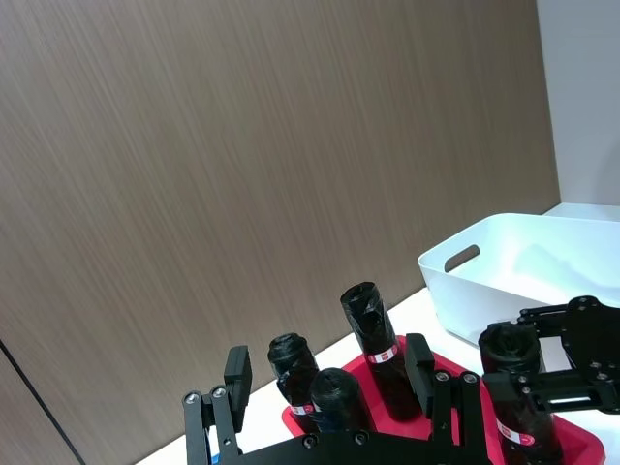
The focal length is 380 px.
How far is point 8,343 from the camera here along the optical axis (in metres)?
0.43

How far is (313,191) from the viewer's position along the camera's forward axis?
581mm

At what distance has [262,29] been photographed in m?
0.52

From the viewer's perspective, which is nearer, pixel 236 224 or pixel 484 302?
pixel 484 302

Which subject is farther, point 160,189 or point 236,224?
point 236,224

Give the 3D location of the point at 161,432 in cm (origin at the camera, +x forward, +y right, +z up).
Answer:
(52.0, -20.7, -28.2)

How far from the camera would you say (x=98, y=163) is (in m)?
0.45

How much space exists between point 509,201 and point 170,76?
67.0 centimetres

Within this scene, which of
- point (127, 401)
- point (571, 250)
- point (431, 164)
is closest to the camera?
point (127, 401)

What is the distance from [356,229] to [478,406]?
1.582ft

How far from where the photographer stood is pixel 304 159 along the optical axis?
0.57m

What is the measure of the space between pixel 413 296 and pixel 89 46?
60.7 centimetres

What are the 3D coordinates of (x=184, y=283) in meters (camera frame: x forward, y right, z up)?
(0.511, -0.171, -0.075)

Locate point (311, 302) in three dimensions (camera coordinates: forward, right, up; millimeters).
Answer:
(602, -1, -119)

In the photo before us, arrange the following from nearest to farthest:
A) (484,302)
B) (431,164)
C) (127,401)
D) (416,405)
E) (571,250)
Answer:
(416,405) → (484,302) → (127,401) → (571,250) → (431,164)

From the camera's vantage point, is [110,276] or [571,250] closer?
[110,276]

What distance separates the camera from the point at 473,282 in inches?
17.96

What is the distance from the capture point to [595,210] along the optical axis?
777mm

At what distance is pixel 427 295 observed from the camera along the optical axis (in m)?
0.67

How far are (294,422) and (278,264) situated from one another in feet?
0.76

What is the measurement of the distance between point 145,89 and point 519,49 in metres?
0.69

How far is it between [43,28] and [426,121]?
1.812 ft

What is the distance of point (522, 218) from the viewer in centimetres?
58.7
